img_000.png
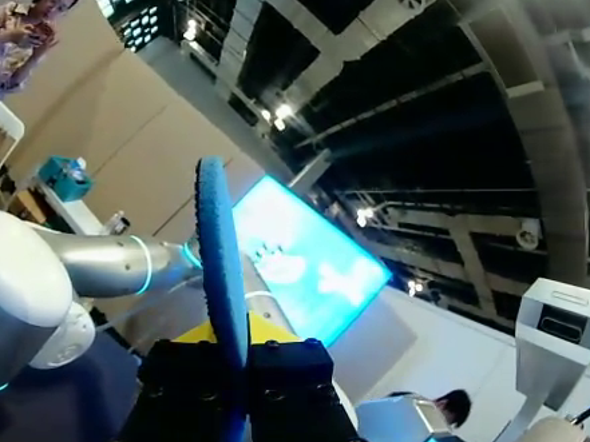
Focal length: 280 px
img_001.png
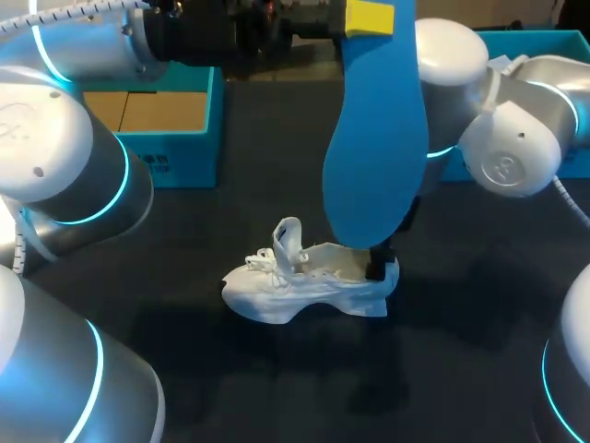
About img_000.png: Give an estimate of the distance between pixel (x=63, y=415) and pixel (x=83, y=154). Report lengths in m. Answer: 2.21
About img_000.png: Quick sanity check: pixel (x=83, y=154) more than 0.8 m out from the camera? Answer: yes
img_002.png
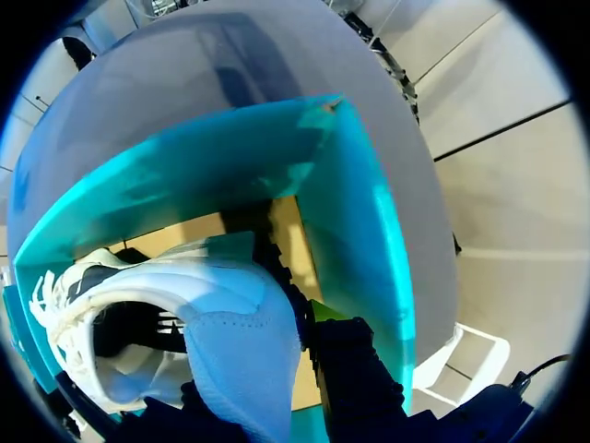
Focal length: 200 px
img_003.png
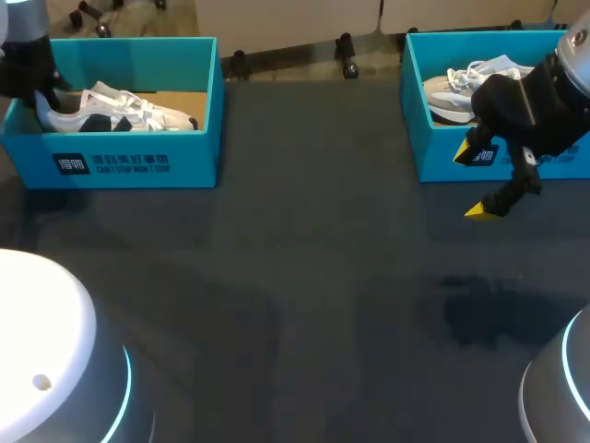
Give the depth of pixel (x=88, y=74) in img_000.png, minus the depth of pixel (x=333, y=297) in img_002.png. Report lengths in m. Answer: 1.69
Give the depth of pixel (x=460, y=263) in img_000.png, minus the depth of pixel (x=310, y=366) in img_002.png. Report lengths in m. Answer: 6.95
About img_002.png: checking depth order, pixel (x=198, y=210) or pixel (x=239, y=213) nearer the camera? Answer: pixel (x=198, y=210)
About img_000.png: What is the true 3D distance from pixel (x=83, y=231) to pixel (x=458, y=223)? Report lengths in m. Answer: 7.20
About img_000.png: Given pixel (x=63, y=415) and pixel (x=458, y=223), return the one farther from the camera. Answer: pixel (x=458, y=223)
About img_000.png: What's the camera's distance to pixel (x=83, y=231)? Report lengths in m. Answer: 1.36
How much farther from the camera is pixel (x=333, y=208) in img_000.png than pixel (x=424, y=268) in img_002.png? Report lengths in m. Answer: 8.55
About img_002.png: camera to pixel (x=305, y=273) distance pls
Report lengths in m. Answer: 0.20
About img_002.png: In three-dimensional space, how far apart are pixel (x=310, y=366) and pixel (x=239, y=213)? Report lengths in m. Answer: 0.20
